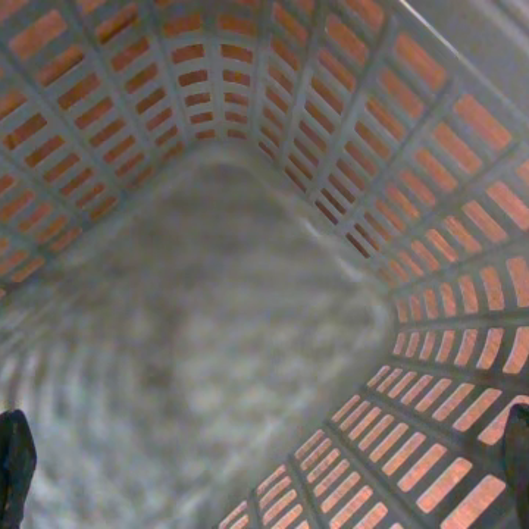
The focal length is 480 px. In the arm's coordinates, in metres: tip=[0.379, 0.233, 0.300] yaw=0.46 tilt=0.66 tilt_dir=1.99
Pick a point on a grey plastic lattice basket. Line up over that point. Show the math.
Grey plastic lattice basket: at (513, 174)
Going straight down, the gripper lands at: (259, 382)
Gap right in the image ≈ 0.099 m
Gap up in the image ≈ 0.088 m
Image right, in the arm's axes = (cos(yaw), sin(yaw)) = (cos(0.46), sin(0.46)) = (0.896, 0.444)
Image up, in the arm's axes = (-sin(yaw), cos(yaw)) = (-0.444, 0.896)
Move = gap right × image right + gap up × image up = 0.099 × (0.896, 0.444) + 0.088 × (-0.444, 0.896) = (0.050, 0.123) m
Goal = tip + move = (0.379, 0.233) + (0.050, 0.123) = (0.429, 0.356) m
Length of the move = √(0.050² + 0.123²) = 0.133 m
Already lined up (within 0.02 m)? 0.133 ≥ 0.02, so no
